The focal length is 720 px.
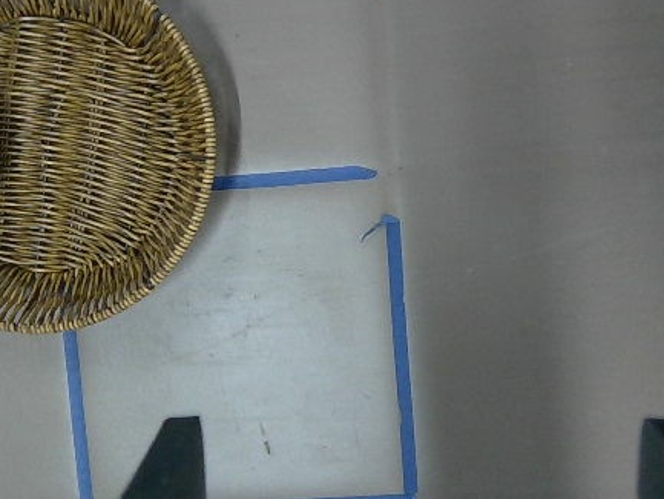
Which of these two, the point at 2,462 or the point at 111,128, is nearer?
the point at 111,128

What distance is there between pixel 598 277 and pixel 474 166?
116mm

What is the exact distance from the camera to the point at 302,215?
0.501 metres

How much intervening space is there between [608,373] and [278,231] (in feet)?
0.827

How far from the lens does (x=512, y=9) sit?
0.468m

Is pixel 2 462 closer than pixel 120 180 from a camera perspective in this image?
No

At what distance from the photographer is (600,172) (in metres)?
0.481

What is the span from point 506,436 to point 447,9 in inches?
11.84

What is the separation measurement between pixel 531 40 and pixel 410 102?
91 millimetres

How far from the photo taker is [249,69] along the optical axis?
19.21 inches

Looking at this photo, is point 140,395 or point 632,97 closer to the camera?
point 632,97

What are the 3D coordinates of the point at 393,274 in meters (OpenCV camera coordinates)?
(0.043, 0.017, 0.503)

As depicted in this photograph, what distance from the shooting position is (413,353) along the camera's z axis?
510mm

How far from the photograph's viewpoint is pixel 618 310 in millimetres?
494

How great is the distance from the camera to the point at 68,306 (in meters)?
0.498

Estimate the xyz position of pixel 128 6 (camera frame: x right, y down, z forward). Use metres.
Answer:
(-0.133, -0.158, 0.462)

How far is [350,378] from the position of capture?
1.693ft

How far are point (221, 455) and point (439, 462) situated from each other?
0.157 meters

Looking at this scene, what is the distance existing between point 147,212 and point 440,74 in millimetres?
223

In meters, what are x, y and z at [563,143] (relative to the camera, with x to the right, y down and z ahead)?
(0.158, -0.072, 0.479)

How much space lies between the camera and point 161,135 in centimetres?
49.1
